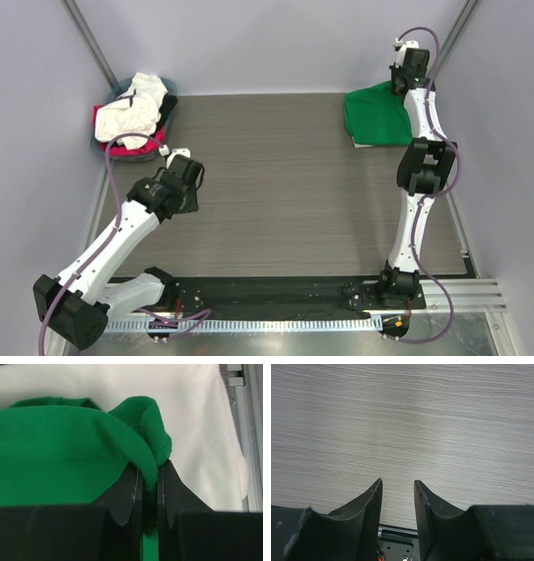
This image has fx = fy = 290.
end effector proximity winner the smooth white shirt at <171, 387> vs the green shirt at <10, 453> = The green shirt
